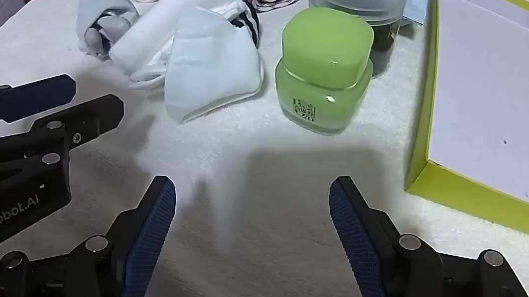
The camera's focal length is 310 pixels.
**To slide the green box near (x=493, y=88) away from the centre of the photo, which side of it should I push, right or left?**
left

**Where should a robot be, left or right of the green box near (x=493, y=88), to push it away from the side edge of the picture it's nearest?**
right

